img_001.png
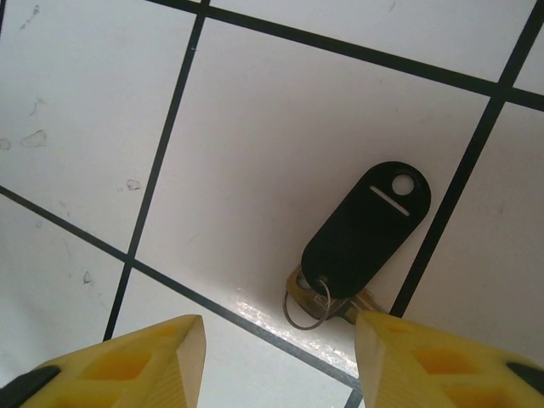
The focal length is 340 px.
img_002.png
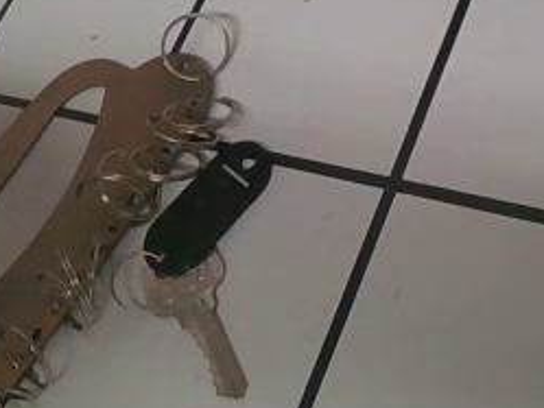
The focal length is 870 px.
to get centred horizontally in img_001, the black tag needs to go left.
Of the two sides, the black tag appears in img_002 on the left.
